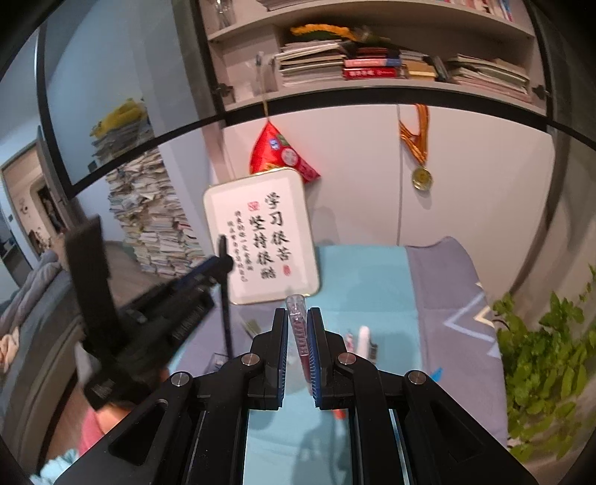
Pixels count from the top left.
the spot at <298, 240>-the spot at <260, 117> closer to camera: The spot at <298, 240>
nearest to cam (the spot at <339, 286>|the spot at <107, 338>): The spot at <107, 338>
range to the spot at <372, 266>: 468 millimeters
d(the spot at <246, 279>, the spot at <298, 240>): 126 millimeters
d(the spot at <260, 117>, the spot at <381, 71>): 363 millimeters
